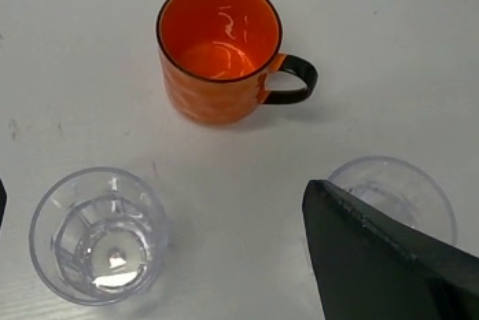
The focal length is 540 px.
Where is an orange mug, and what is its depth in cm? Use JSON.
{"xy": [218, 25], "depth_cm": 43.6}
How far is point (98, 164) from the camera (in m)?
0.435
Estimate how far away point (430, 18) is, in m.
0.483
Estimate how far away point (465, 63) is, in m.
0.464
